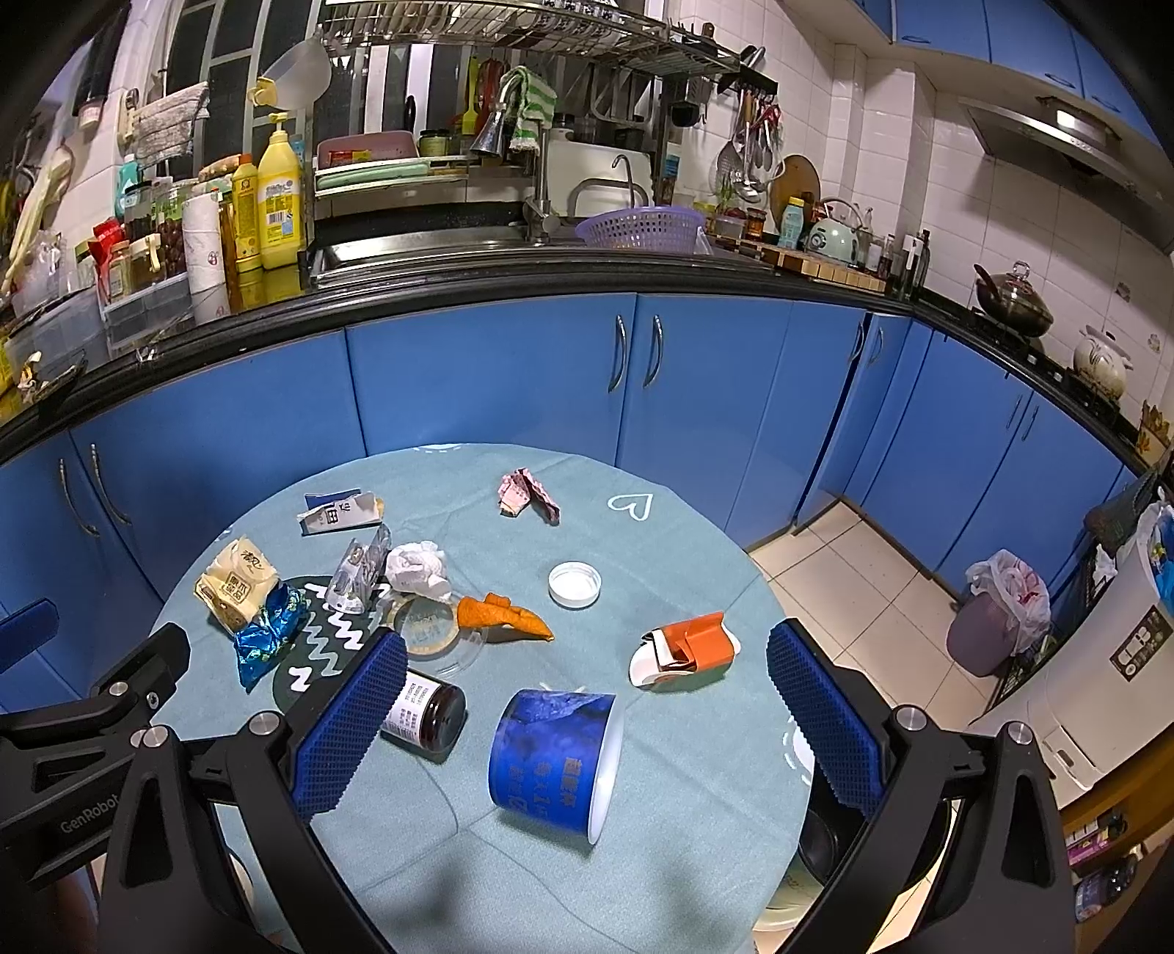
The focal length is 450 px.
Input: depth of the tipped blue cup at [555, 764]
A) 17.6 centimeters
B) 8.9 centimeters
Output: A) 17.6 centimeters
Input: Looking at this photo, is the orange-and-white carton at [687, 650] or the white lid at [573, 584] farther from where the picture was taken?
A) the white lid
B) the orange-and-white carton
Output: A) the white lid
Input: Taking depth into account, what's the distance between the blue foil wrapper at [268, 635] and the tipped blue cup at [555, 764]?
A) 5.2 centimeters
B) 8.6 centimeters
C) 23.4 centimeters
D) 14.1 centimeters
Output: C) 23.4 centimeters
